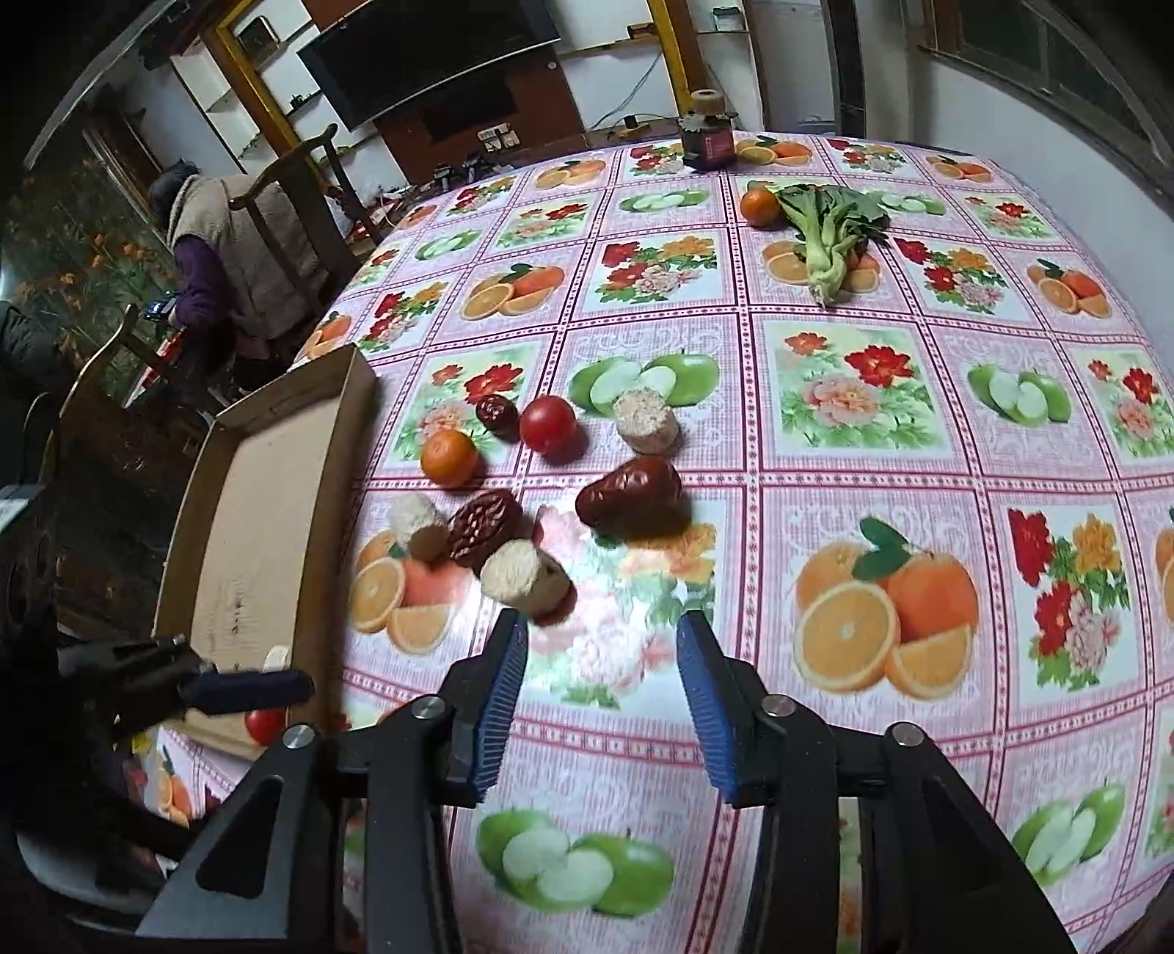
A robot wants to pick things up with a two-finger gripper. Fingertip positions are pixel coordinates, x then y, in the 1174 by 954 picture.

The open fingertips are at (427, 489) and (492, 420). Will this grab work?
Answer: No

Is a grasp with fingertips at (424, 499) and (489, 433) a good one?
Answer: No

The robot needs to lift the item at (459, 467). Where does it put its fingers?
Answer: [[412, 470], [507, 454]]

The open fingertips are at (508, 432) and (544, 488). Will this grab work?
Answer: No

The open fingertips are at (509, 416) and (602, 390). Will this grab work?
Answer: No

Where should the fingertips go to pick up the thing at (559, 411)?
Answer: [[514, 461], [595, 412]]

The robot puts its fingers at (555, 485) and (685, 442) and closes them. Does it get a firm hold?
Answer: No

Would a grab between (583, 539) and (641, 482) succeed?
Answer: No

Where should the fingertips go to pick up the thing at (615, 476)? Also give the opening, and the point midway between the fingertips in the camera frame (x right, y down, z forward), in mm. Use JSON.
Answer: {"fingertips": [[563, 528], [701, 481]], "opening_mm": 69, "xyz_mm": [16, 0, 210]}

